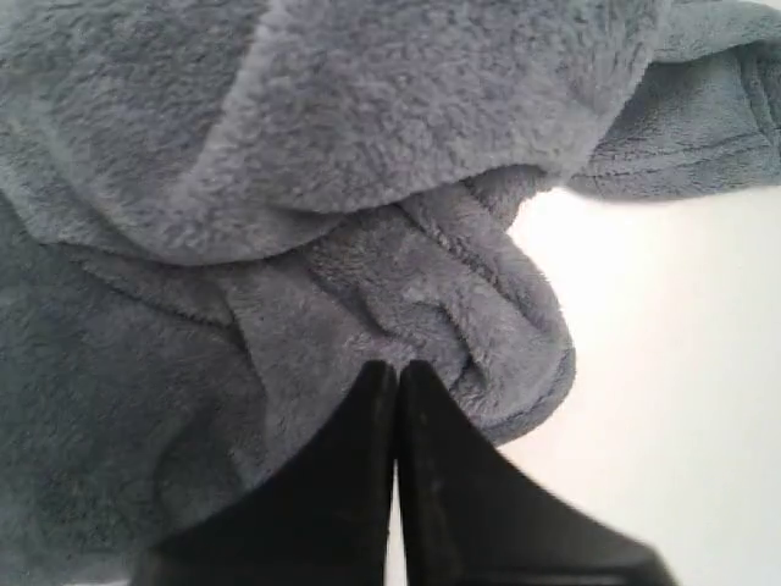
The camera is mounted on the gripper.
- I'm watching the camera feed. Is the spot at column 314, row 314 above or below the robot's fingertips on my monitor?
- Above
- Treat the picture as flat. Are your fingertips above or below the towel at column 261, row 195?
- Below
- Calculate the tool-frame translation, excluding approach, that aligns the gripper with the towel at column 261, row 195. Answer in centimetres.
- Left 3.3 cm, up 3.8 cm
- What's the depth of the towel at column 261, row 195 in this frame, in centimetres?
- Around 15.2 cm
